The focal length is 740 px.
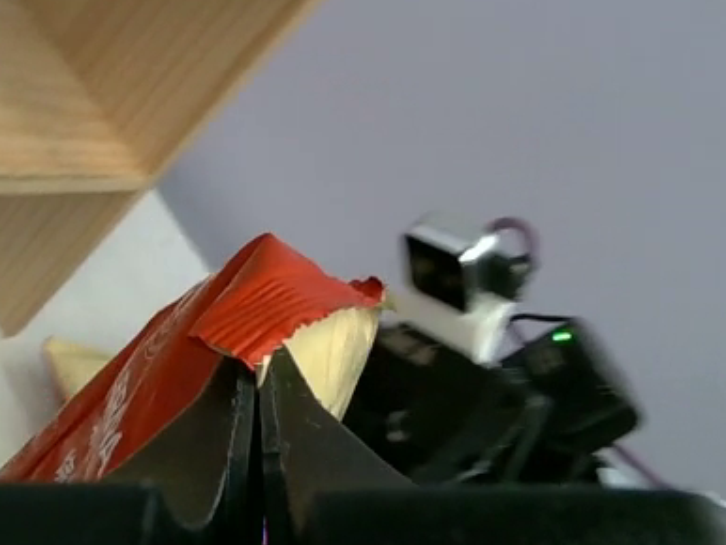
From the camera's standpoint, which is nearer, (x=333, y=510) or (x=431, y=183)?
(x=333, y=510)

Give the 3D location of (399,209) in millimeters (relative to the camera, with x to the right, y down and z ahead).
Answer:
(42, -77, 910)

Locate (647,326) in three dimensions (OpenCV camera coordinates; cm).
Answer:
(30.0, 5.7, 82.2)

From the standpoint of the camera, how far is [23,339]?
2.045 ft

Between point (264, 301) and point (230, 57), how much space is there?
1.259 ft

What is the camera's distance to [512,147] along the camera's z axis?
0.852 meters

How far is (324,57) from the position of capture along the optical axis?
923mm

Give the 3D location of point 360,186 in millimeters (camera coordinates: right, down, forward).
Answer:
(-6, -107, 926)

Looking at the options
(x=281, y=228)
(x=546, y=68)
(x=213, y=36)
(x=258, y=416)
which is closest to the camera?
(x=258, y=416)

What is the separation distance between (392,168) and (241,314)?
2.554 feet

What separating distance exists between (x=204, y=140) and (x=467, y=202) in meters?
0.380

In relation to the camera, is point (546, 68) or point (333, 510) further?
point (546, 68)

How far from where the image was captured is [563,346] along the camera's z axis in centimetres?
41.2

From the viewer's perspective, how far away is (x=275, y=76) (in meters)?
0.953

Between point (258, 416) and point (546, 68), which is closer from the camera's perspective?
point (258, 416)

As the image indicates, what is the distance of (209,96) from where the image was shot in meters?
0.503

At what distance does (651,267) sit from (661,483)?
0.750 ft

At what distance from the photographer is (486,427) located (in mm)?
335

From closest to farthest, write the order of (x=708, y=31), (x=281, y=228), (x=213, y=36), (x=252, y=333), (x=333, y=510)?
(x=333, y=510), (x=252, y=333), (x=213, y=36), (x=708, y=31), (x=281, y=228)

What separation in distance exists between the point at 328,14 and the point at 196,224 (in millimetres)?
338

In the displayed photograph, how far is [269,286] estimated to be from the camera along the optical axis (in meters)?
0.154

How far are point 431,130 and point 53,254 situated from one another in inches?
18.84

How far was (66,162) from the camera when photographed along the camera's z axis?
18.21 inches
